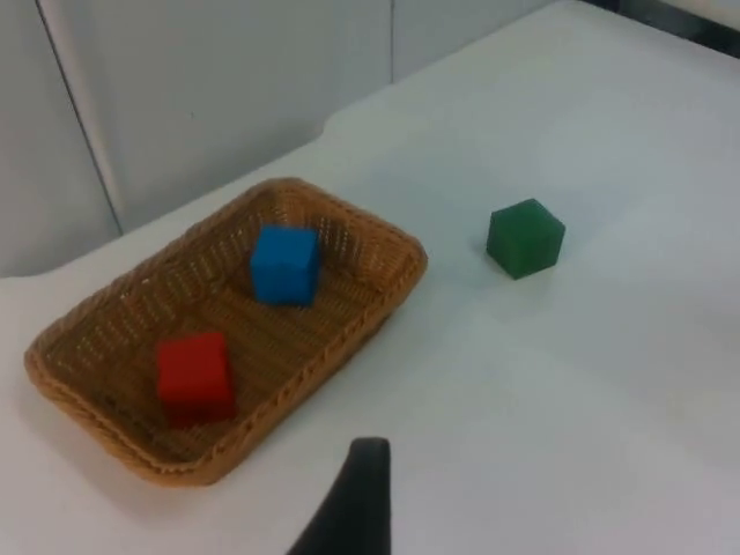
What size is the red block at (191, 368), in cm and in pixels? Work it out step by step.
Actual span ~ 6.5 cm
Endpoints: (186, 337), (200, 423)
Apparent span = sqrt((200 - 186)**2 + (423 - 337)**2) = 87 px
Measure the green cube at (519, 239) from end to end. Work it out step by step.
Actual span ~ 7.4 cm
Endpoints: (488, 251), (563, 224)
Apparent span = sqrt((563 - 488)**2 + (251 - 224)**2) = 80 px
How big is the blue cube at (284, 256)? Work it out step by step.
Actual span ~ 6.8 cm
Endpoints: (282, 305), (286, 227)
Apparent span = sqrt((286 - 282)**2 + (305 - 227)**2) = 78 px
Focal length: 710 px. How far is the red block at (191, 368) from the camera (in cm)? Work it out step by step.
Distance = focal length * actual span / apparent span = 710 * 6.5 / 87 = 53.0 cm
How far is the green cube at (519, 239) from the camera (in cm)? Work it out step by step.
Distance = focal length * actual span / apparent span = 710 * 7.4 / 80 = 65.7 cm
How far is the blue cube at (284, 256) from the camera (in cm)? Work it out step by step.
Distance = focal length * actual span / apparent span = 710 * 6.8 / 78 = 61.9 cm
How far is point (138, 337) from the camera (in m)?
0.59
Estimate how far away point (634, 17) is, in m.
1.09
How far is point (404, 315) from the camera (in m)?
0.64
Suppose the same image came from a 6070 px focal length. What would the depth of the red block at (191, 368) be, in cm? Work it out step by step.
Distance = focal length * actual span / apparent span = 6070 * 6.5 / 87 = 453.5 cm
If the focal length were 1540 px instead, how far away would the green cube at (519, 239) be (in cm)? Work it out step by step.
Distance = focal length * actual span / apparent span = 1540 * 7.4 / 80 = 142.4 cm
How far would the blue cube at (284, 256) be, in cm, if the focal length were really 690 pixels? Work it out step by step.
Distance = focal length * actual span / apparent span = 690 * 6.8 / 78 = 60.2 cm
